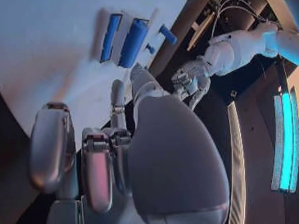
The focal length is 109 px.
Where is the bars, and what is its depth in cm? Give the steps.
Position in the image: (134, 43)
Edge pixels: (123, 66), (143, 19)
Apparent size = sqrt((143 - 123)^2 + (66 - 19)^2) = 51 px
Physical size ≈ 6.5 cm
Depth = focal length * physical size / apparent size = 109 * 6.5 / 51 = 13.9 cm
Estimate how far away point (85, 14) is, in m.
0.09
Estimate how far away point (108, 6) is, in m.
0.10
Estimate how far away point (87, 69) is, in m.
0.14
